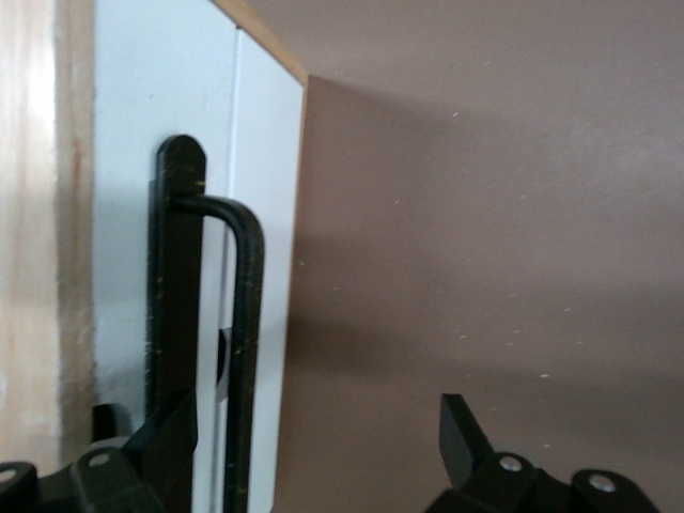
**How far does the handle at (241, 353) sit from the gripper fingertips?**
4.6cm away.

